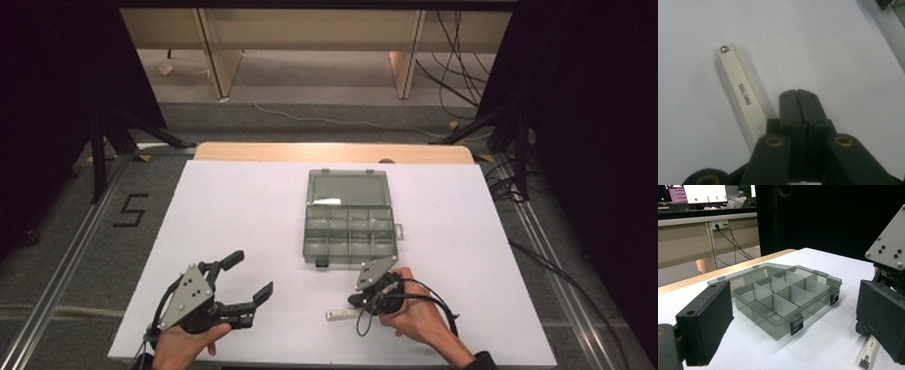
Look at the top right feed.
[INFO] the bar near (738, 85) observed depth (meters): 0.11
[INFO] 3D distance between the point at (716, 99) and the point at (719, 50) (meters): 0.03
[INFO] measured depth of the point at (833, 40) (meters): 0.13
